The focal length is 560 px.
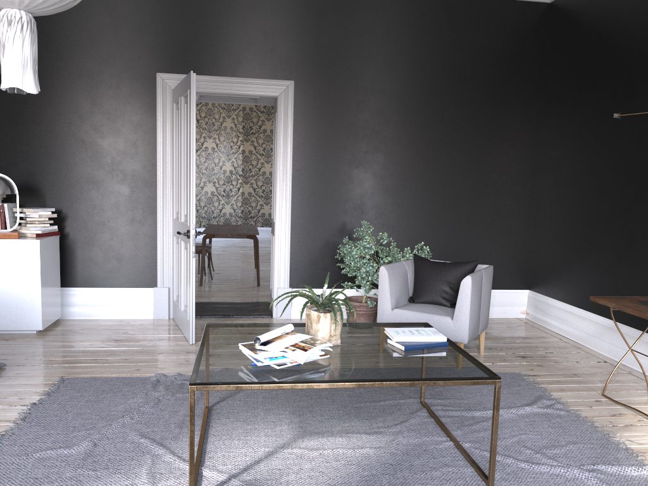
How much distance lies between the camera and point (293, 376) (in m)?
2.58

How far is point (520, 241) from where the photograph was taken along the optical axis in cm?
645

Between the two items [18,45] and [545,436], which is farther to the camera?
[545,436]

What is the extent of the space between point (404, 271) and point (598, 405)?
182 cm

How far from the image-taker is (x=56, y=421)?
10.9ft

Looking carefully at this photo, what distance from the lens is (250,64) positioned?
5790 mm

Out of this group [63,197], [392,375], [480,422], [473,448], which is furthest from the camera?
[63,197]

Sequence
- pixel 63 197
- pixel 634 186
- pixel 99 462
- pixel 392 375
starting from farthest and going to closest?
pixel 63 197
pixel 634 186
pixel 99 462
pixel 392 375

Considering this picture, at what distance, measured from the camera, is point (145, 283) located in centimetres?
591

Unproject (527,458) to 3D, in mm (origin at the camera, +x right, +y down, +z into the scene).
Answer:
(1106, 1110, 3049)

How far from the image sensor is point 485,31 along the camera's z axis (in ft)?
20.0

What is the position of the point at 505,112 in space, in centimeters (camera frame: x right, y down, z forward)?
(201, -158, 623)

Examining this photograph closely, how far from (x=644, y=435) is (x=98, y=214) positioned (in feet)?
16.7

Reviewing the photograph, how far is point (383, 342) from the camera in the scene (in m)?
3.20

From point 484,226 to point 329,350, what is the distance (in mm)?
3883

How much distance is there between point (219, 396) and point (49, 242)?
8.83 ft

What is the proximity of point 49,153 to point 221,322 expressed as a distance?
7.92 feet

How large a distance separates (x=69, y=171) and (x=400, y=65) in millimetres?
3613

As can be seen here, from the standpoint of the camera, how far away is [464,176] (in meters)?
6.26

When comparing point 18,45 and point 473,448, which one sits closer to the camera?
point 18,45

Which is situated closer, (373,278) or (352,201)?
(373,278)

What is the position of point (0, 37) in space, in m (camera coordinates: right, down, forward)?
(-1.56, -1.05, 2.71)

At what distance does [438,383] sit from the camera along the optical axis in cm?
262
